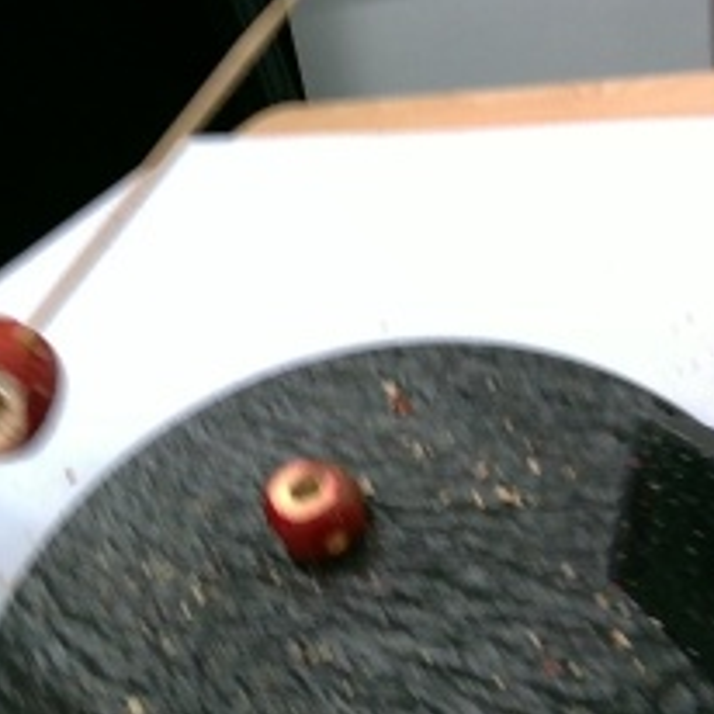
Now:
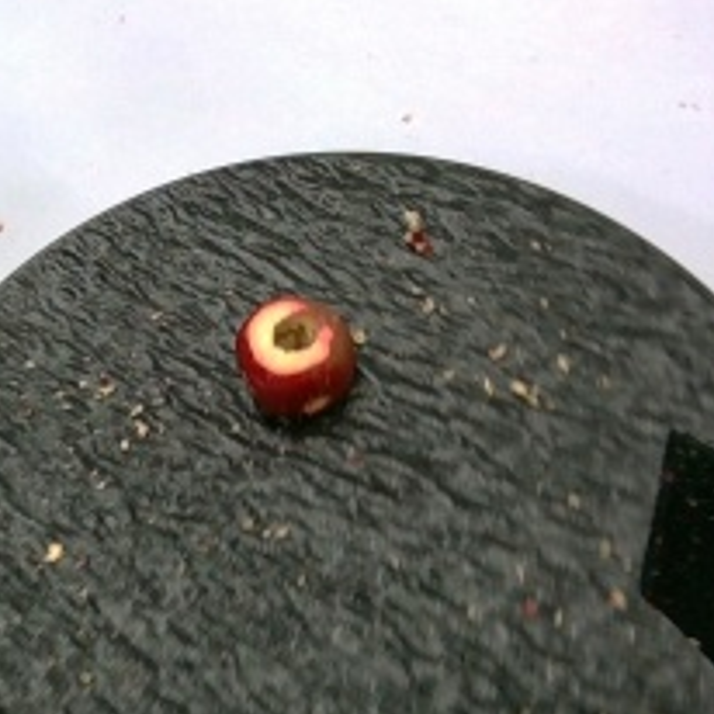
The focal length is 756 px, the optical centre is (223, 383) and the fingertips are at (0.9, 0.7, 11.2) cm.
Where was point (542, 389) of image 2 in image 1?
[522, 489]
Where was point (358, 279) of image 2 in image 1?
[358, 444]
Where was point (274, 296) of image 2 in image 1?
[286, 463]
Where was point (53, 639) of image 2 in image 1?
out of view
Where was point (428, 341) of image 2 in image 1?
[423, 477]
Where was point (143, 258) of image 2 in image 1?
[185, 465]
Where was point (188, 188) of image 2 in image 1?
[213, 406]
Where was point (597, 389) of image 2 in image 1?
[566, 479]
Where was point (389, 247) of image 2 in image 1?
[378, 415]
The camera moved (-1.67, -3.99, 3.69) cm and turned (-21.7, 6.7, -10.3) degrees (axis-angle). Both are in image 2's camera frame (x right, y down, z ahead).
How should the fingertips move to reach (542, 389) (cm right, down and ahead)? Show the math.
Same point in image 1: (522, 489)
Lens distortion: small
Without the rotation = (522, 489) rotated by (21.7, -6.7, 10.3) degrees = (428, 244)
Parallax in y = 244 − 389 = -145 px
Pixels from centre = 244 − 383 = -139 px
Depth = (focal length × move down − pixels from centre × move ahead) / parallax = (756 × (-3.99) − (-139) × 3.69) / (-145) = (-3016.44 − (-512.91)) / (-145) = -2503.53 / (-145) = 17.3 cm
Right of the camera = (x − centre x) × depth / focal length = (542 − 223) × 17.3 / 756 = 7.3 cm
Down from the camera = (y − centre y) × depth / focal length = (389 − 383) × 17.3 / 756 = 0.1 cm
From the fingertips = (right, down, depth) − fingertips = (7.3, 0.1, 17.3) − (0.9, 0.7, 11.2) = (6.4, -0.6, 6.1) cm
Would the fingertips close on that exact spot? no
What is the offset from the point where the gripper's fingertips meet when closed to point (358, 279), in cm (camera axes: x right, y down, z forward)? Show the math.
Same point in image 1: (358, 444)
Lens distortion: small
Without the rotation = (358, 444) rotated by (21.7, -6.7, 10.3) degrees = (284, 169)
Parallax in y = 169 − 279 = -110 px
Pixels from centre = 169 − 383 = -214 px
Depth = (focal length × move down − pixels from centre × move ahead) / parallax = (756 × (-3.99) − (-214) × 3.69) / (-110) = (-3016.44 − (-789.66)) / (-110) = -2226.78 / (-110) = 20.2 cm
Right of the camera = (x − centre x) × depth / focal length = (358 − 223) × 20.2 / 756 = 3.6 cm
Down from the camera = (y − centre y) × depth / focal length = (279 − 383) × 20.2 / 756 = -2.8 cm
From the fingertips = (right, down, depth) − fingertips = (3.6, -2.8, 20.2) − (0.9, 0.7, 11.2) = (2.7, -3.5, 9.0) cm
Would the fingertips close on that exact spot? no
